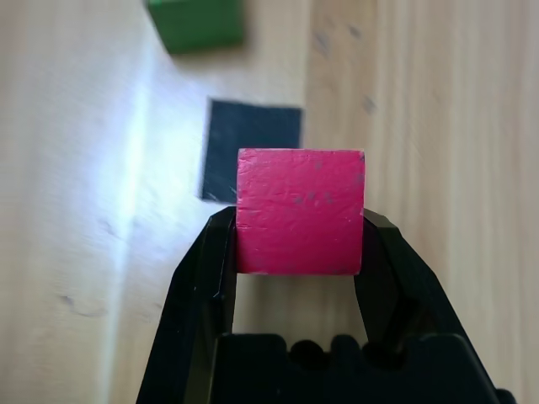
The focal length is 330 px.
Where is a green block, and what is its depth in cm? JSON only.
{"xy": [189, 25], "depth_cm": 15.6}
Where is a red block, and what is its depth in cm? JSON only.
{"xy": [300, 197], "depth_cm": 10.2}
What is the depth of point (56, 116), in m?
0.170
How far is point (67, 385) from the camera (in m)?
0.154
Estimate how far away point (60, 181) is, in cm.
16.6
